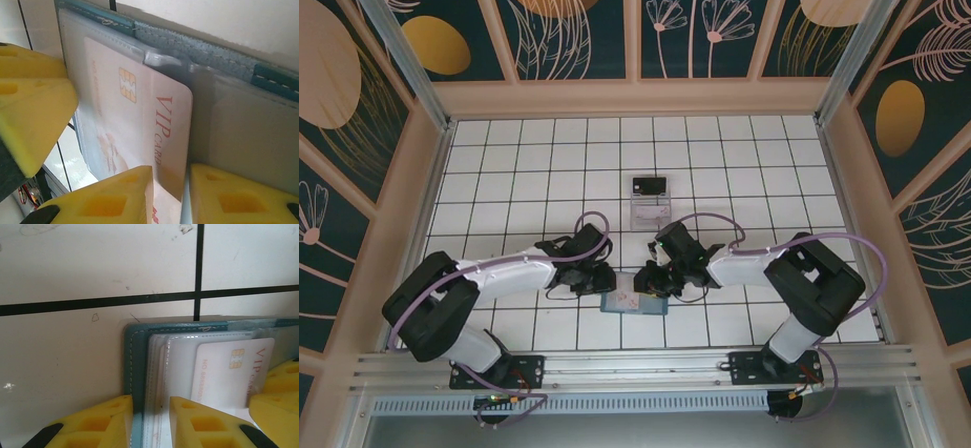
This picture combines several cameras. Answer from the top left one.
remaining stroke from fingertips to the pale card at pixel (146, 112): 0.010 m
